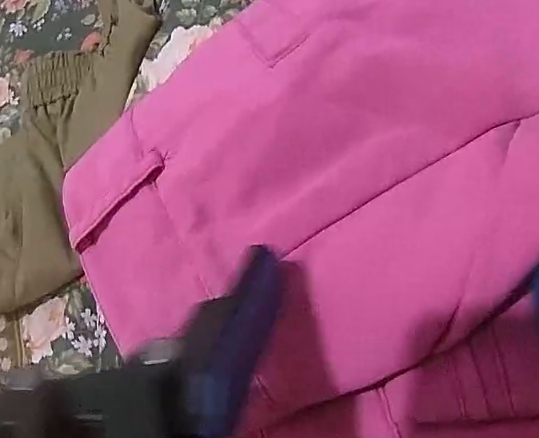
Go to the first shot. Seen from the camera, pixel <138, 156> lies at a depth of 16.2 cm.
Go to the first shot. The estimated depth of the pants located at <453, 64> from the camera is 12.9 cm.
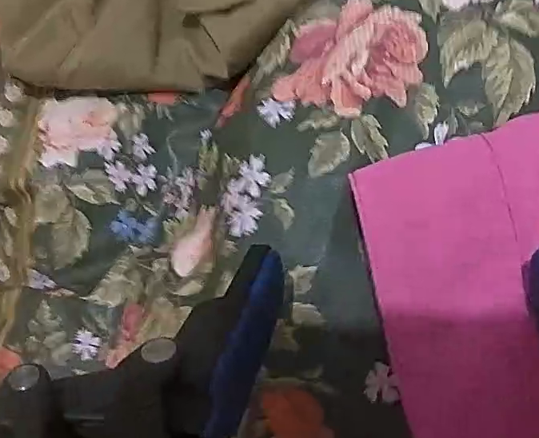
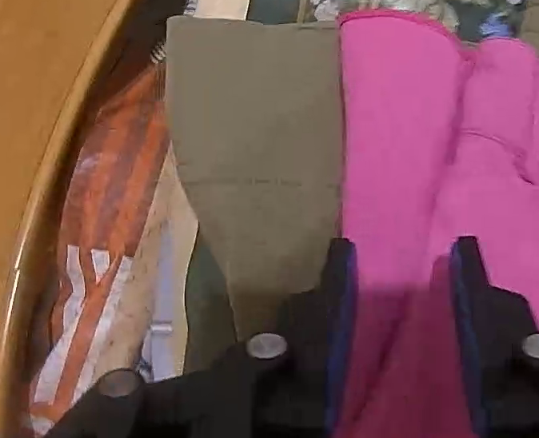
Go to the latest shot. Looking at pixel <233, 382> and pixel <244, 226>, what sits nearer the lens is pixel <233, 382>.
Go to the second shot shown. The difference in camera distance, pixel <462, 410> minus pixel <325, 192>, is -5.1 cm.
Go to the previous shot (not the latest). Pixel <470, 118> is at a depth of 15.4 cm.
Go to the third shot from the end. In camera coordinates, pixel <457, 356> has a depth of 11.1 cm.
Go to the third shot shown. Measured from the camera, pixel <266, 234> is 14.7 cm away.
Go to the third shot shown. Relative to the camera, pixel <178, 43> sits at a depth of 17.2 cm.
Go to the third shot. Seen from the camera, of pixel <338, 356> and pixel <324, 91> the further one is pixel <324, 91>.
